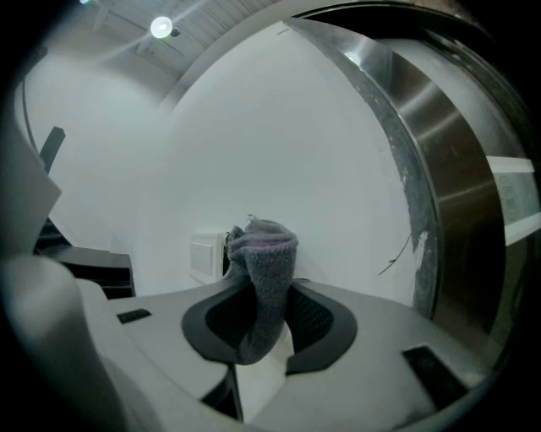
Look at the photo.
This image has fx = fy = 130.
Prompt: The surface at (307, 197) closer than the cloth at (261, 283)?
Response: No

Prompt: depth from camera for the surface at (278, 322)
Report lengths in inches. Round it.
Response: Around 4 inches

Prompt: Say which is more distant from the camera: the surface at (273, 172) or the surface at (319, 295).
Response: The surface at (273, 172)

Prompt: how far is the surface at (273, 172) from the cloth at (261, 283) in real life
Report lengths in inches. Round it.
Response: Around 5 inches

